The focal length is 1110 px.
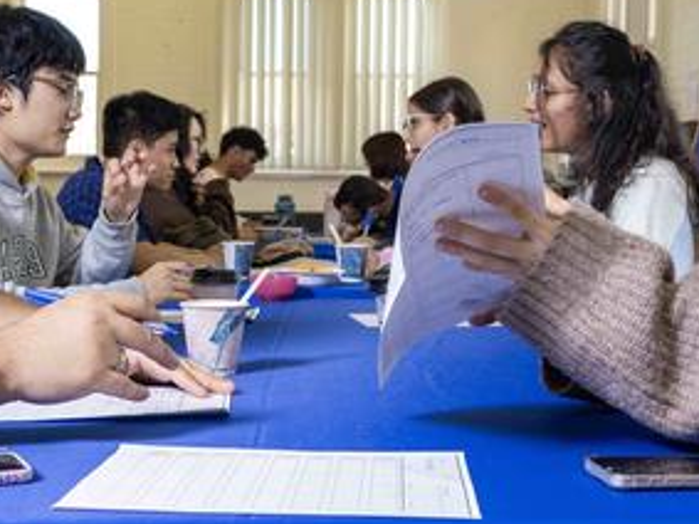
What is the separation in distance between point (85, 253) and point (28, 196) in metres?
0.23

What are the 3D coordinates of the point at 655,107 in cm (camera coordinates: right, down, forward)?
(79, -40, 286)

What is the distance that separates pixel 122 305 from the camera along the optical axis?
1.07 meters

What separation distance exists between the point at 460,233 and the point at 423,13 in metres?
7.47

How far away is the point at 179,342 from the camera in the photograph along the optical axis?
5.28 feet

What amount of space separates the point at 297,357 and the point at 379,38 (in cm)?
692

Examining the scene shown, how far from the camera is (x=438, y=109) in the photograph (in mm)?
4360

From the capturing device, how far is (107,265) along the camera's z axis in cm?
280

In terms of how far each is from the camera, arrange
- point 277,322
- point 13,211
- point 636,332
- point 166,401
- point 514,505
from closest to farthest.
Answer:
point 514,505 < point 636,332 < point 166,401 < point 277,322 < point 13,211

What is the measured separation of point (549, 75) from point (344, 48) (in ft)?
17.4

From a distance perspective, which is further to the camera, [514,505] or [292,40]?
[292,40]

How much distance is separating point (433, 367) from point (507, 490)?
0.57 meters

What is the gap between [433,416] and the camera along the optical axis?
43.9 inches

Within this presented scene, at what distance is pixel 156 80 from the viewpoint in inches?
326

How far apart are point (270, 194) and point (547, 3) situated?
2510 millimetres

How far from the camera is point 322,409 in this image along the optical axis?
1145 millimetres

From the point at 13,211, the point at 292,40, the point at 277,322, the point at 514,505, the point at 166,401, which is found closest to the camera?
the point at 514,505

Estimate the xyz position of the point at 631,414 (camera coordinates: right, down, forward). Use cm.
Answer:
(25, 13, 98)

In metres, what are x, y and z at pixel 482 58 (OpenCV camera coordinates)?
(0.99, -1.52, 8.24)

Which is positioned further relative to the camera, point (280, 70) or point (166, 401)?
point (280, 70)

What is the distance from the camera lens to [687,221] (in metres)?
2.63

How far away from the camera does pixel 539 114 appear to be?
9.75 ft

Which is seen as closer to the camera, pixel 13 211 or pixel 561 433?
pixel 561 433
